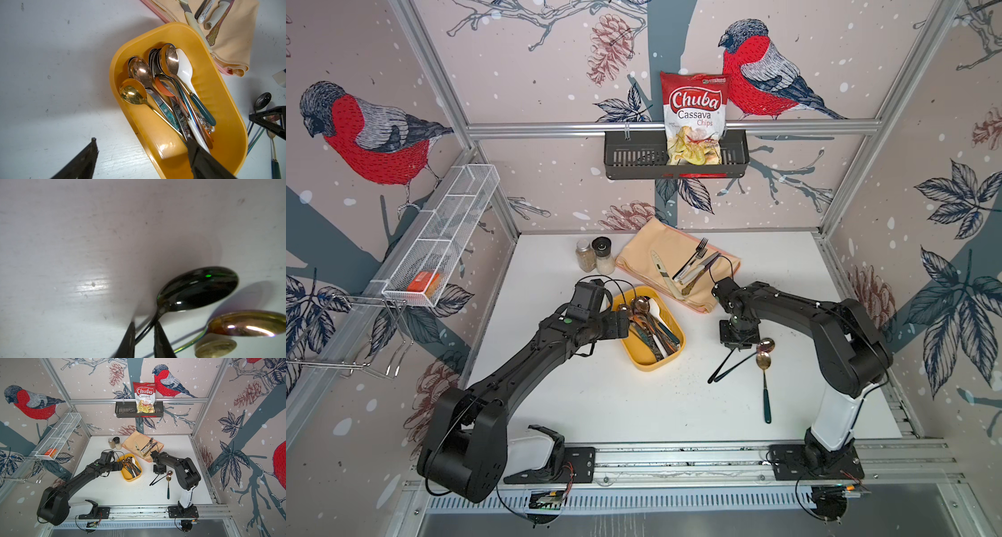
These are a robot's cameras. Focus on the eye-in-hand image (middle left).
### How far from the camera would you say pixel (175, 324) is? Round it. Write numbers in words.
Three inches

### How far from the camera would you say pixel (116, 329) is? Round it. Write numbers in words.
Three inches

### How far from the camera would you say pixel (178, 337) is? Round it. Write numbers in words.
Four inches

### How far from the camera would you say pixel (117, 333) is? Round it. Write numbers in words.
Three inches

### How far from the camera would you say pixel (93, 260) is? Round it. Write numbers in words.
Two inches

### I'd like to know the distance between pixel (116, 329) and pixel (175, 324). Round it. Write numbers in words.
Two inches

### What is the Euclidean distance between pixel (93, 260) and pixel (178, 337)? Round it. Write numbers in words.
Four inches

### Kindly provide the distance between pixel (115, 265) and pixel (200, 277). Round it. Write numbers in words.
Two inches

